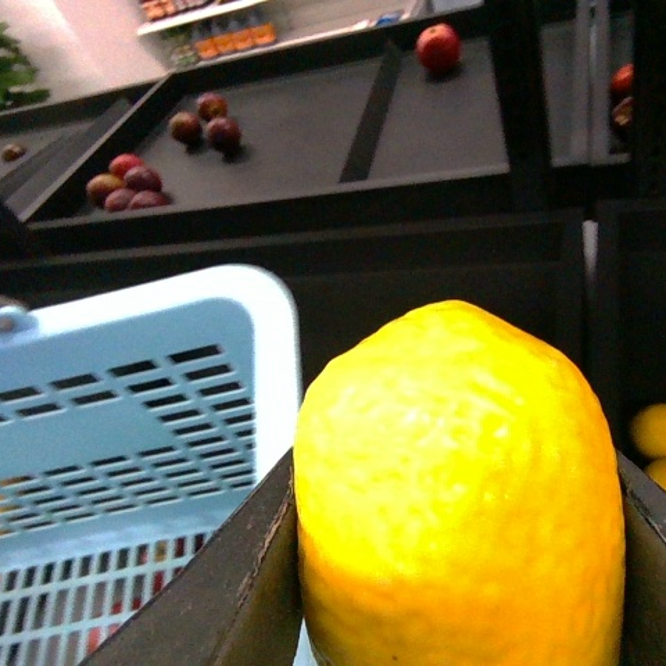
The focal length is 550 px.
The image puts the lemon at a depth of 6.8 cm.
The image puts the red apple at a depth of 114.9 cm.
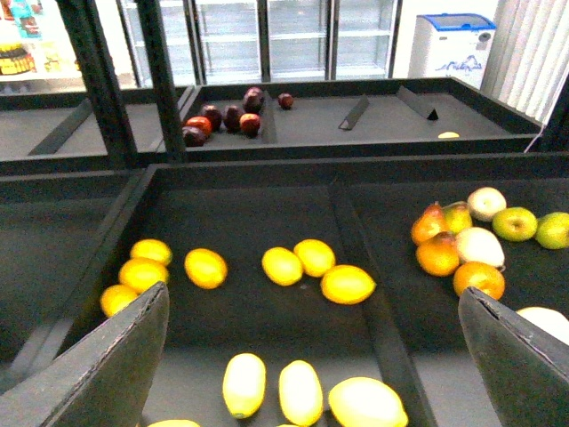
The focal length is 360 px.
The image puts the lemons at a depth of 60.8 cm.
